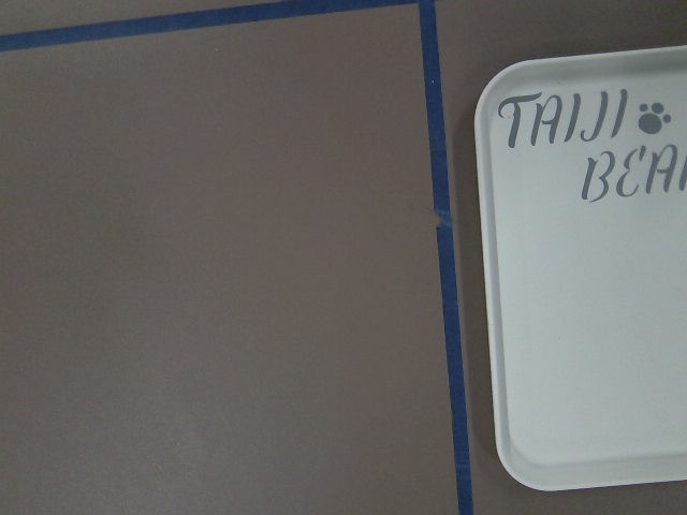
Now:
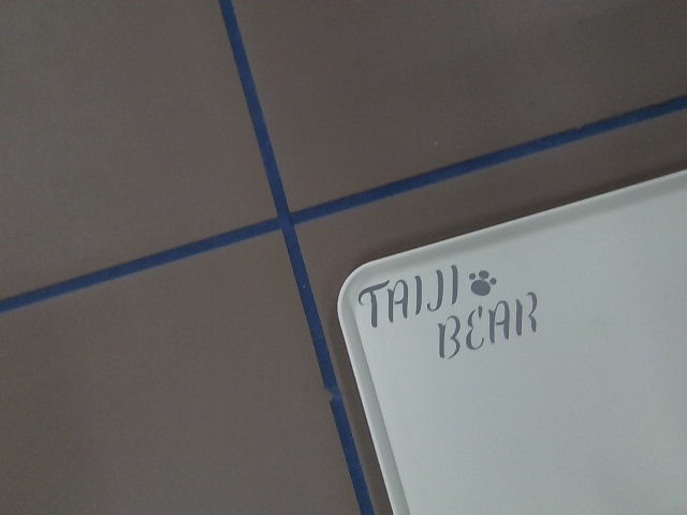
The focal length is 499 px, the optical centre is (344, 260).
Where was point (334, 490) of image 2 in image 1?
[421, 330]
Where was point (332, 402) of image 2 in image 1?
[439, 229]
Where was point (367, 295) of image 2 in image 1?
[510, 106]
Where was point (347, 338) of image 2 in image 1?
[478, 152]
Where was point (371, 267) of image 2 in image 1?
[523, 71]
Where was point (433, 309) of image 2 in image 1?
[586, 139]
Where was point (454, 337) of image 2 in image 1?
[604, 177]
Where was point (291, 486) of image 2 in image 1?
[372, 317]
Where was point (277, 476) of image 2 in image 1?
[357, 303]
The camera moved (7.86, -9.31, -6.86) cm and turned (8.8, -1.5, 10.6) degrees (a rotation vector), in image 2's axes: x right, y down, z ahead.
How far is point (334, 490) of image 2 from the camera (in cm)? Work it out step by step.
Same point in image 1: (421, 330)
Lens distortion: small
With the camera's turn undone = (421, 330) rotated by (-8.8, 1.5, -10.6) degrees = (456, 393)
Disparity in x = 456 − 334 = 122 px
Pixels from centre = 456 − 344 = 112 px
Depth = (focal length × move right − pixels from centre × move ahead) ÷ disparity = (499 × 7.86 − 112 × (-6.86)) ÷ 122 = (3922.14 − (-768.32)) ÷ 122 = 4690.46 ÷ 122 = 38.4 cm
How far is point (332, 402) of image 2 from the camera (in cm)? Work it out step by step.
Same point in image 1: (439, 229)
Lens distortion: small
With the camera's turn undone = (439, 229) rotated by (-8.8, 1.5, -10.6) degrees = (452, 287)
Disparity in x = 452 − 332 = 120 px
Pixels from centre = 452 − 344 = 108 px
Depth = (focal length × move right − pixels from centre × move ahead) ÷ disparity = (499 × 7.86 − 108 × (-6.86)) ÷ 120 = (3922.14 − (-740.88)) ÷ 120 = 4663.02 ÷ 120 = 38.9 cm
